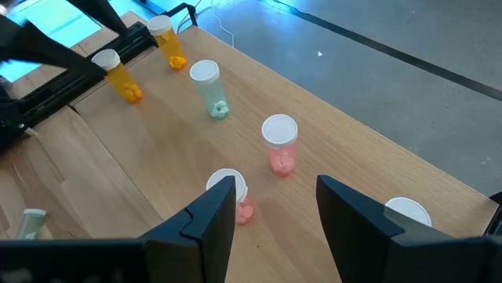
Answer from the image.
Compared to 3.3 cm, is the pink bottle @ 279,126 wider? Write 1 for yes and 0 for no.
0
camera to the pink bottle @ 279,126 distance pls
0.187 m
